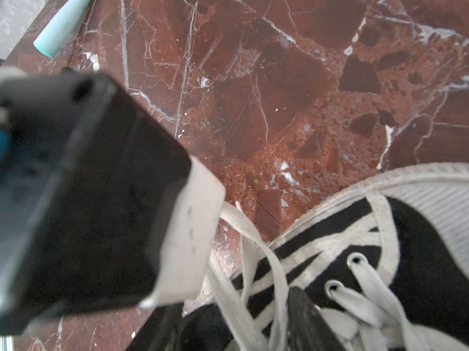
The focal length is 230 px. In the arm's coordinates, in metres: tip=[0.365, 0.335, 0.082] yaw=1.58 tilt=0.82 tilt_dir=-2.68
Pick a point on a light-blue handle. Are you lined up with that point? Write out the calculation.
Light-blue handle: at (65, 24)
Where the gripper would land if lowered straight down: (242, 288)
Gap right in the image ≈ -0.273 m
Gap up in the image ≈ 0.288 m
Image right, in the arm's axes = (cos(yaw), sin(yaw)) = (cos(1.58), sin(1.58)) = (-0.009, 1.000)
Image up, in the arm's axes = (-sin(yaw), cos(yaw)) = (-1.000, -0.009)
Move = gap right * image right + gap up * image up = -0.273 * (-0.009, 1.000) + 0.288 * (-1.000, -0.009) = (-0.286, -0.276) m
Goal = tip + move = (0.365, 0.335) + (-0.286, -0.276) = (0.079, 0.059) m
Distance to move = sqrt((-0.286)^2 + (-0.276)^2) = 0.397 m
Lined up (within 0.02 m)? 0.397 >= 0.02, so no
